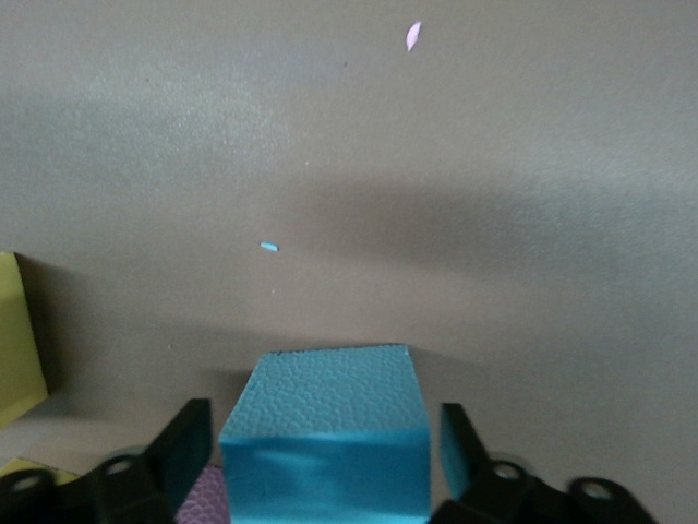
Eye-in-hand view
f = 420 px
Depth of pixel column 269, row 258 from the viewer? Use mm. 166 mm
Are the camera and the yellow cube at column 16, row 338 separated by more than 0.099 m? Yes
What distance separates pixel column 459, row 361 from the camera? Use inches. 6.9 in
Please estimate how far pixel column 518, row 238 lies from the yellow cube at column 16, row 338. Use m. 0.201 m
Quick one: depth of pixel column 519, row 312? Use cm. 17.0 cm
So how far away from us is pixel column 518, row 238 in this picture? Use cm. 16.3 cm
